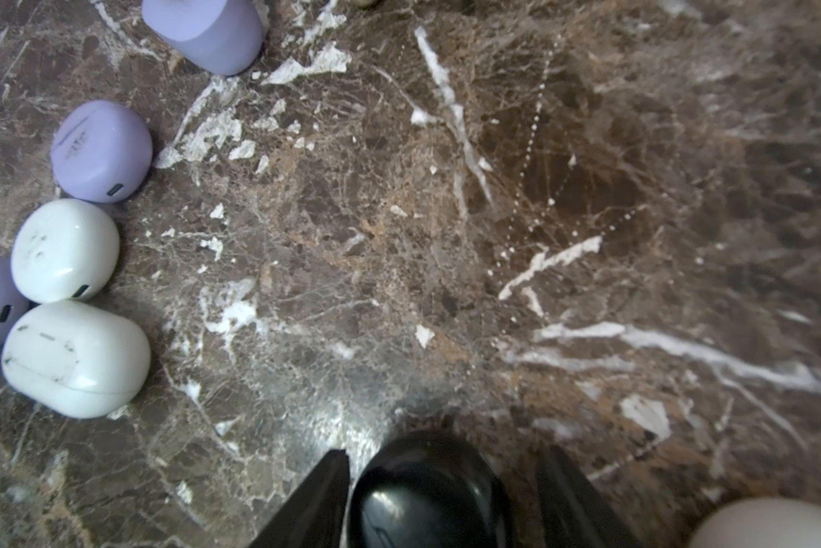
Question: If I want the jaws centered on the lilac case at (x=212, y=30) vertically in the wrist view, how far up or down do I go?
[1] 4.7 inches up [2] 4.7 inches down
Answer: [1] 4.7 inches up

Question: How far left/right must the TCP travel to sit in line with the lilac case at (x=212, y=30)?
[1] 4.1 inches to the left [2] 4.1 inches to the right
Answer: [1] 4.1 inches to the left

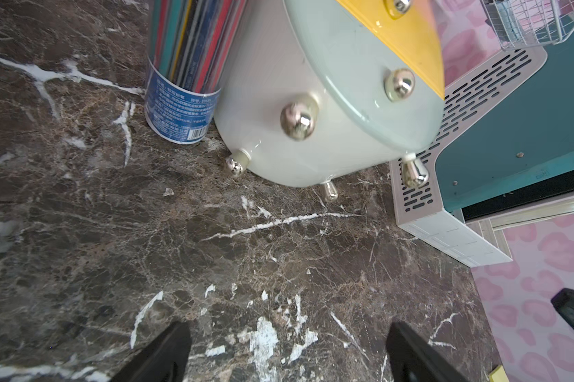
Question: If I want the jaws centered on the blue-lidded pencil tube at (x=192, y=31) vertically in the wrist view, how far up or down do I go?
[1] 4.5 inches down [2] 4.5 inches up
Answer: [2] 4.5 inches up

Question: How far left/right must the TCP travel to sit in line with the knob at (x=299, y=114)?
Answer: 0.3 inches to the right

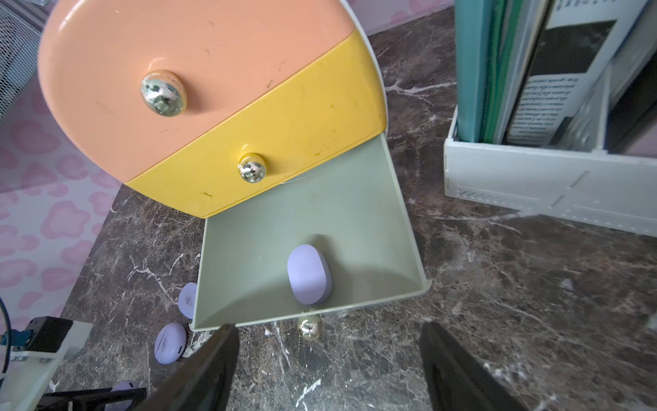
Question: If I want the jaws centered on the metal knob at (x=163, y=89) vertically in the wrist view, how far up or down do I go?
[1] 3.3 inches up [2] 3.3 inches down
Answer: [1] 3.3 inches up

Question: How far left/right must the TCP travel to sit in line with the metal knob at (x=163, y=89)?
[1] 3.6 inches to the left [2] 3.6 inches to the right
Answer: [1] 3.6 inches to the left

